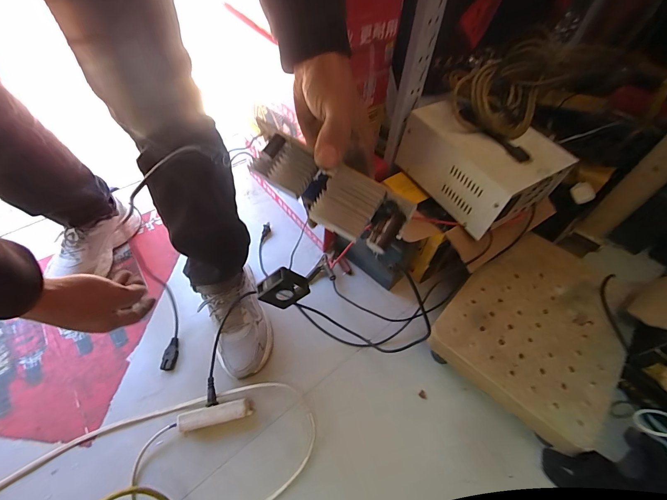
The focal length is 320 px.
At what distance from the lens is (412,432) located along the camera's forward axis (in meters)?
0.612

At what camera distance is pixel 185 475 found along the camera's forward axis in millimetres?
536

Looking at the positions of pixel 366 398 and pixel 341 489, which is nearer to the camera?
pixel 341 489

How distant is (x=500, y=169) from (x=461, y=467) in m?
0.533

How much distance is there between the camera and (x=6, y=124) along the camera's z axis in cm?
44.6

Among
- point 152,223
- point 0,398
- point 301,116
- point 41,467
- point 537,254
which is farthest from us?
point 152,223

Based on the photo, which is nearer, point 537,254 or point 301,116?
point 301,116

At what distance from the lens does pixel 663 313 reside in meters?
0.730

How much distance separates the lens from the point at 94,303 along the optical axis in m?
0.370

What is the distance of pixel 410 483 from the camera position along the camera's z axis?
0.574 metres

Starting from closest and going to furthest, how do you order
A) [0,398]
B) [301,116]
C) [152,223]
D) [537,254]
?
[301,116], [0,398], [537,254], [152,223]

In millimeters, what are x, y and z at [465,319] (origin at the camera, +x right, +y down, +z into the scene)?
(259, 136, 632)

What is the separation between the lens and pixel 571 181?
2.459 feet

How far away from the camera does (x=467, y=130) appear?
606 millimetres

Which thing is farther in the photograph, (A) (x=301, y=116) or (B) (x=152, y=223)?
(B) (x=152, y=223)

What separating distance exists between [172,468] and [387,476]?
373mm

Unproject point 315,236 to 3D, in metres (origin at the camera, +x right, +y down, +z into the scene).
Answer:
(-0.048, -0.036, 0.844)

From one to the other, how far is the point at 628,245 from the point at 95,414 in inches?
51.37

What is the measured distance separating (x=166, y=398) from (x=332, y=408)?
31.4 centimetres

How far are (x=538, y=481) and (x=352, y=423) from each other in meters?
0.328

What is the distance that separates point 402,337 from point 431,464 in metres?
0.229

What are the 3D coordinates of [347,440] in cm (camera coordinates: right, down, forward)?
(2.6, 36.2, 61.4)

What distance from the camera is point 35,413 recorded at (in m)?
0.580
